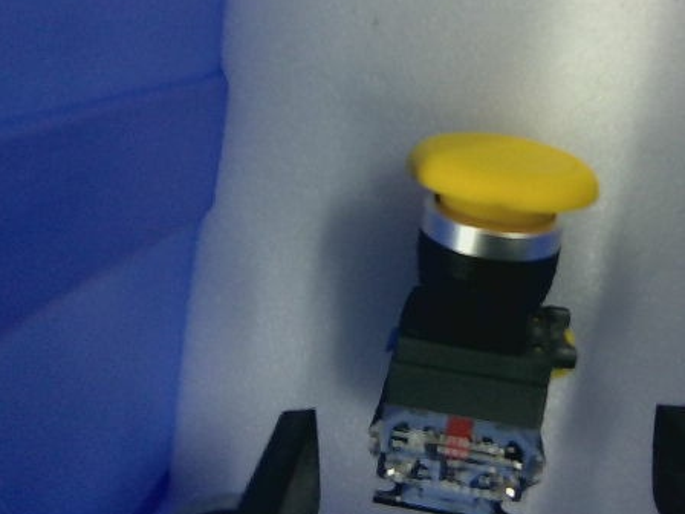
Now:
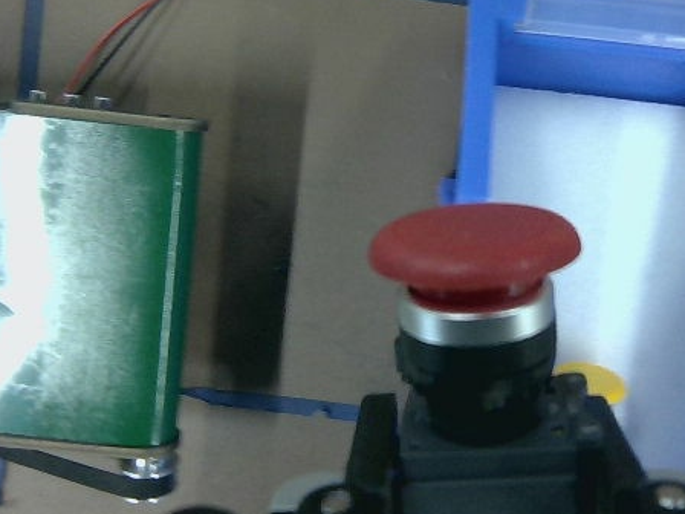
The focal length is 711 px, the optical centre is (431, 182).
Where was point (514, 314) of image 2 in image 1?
moved
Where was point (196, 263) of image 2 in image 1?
out of view
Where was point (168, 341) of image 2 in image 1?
out of view
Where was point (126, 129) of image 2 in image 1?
out of view
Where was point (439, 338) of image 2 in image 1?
moved
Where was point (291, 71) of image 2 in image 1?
out of view
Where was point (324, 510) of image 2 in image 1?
on the gripper
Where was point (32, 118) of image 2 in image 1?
out of view
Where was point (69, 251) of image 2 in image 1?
out of view
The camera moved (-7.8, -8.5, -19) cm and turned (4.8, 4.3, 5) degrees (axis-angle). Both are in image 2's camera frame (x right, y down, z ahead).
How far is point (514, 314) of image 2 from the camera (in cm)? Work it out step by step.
Same point in image 1: it moved, so can't triangulate
Depth ≈ 13.6 cm
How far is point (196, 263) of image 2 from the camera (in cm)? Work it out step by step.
Same point in image 1: out of view, so can't triangulate
Depth ≈ 39.6 cm
